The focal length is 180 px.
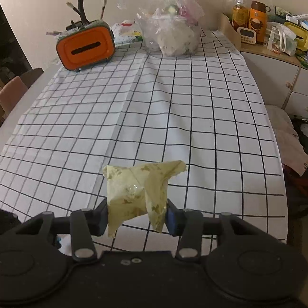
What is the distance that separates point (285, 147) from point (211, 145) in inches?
19.84

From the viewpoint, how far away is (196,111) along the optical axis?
14.27 inches

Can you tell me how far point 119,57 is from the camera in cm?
55.4

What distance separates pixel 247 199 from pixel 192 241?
0.230 meters

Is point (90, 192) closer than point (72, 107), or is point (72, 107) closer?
point (90, 192)

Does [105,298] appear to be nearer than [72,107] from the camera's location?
Yes

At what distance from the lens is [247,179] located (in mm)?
266

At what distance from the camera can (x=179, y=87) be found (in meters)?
0.415

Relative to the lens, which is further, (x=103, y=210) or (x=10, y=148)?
(x=10, y=148)

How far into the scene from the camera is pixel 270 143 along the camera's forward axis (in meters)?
0.298

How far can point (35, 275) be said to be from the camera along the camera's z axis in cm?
3.5

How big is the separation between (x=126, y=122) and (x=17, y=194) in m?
0.290

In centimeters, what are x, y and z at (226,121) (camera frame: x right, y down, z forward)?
(15.1, -6.8, 34.0)

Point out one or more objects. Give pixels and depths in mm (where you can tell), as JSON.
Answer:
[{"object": "cabinet", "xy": [287, 78]}, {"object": "orange tissue box", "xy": [86, 48], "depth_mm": 473}, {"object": "pale yellow crinkled snack packet", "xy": [138, 192], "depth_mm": 117}, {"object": "clear plastic bag", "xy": [171, 35]}]

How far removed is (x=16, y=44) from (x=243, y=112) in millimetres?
3196

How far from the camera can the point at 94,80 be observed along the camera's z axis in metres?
0.480

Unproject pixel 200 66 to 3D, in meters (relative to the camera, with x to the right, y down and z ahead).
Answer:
(0.143, -0.259, 0.467)

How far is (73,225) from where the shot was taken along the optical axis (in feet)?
0.235
